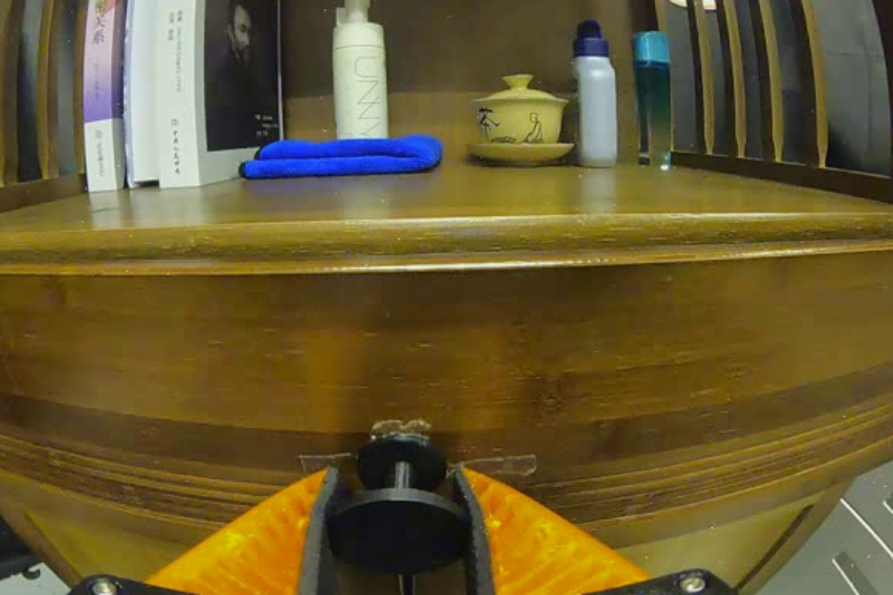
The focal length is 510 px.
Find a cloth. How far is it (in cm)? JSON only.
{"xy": [351, 155], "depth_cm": 34.7}
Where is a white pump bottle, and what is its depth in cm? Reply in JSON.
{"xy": [357, 36], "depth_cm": 36.4}
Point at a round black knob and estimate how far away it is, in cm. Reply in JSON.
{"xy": [399, 530], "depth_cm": 11.0}
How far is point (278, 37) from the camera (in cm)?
43.7
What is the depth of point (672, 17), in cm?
40.6
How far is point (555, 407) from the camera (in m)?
0.146
